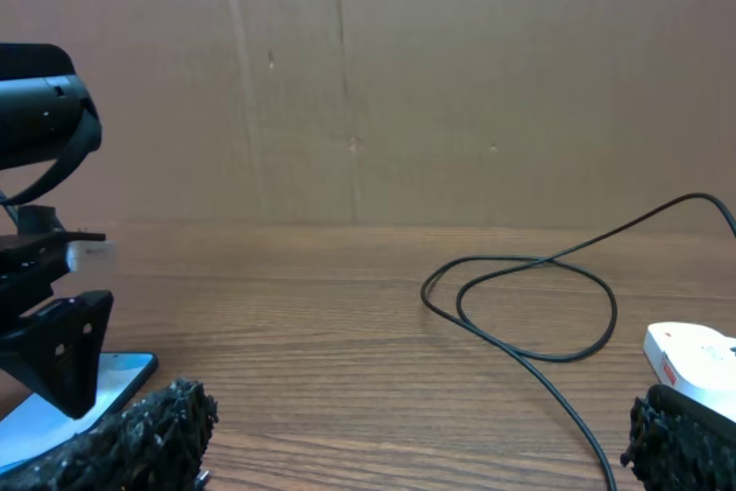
the socket at (705, 358) L/R: right
end effector lateral offset to the phone at (120, 375): left by 10 in
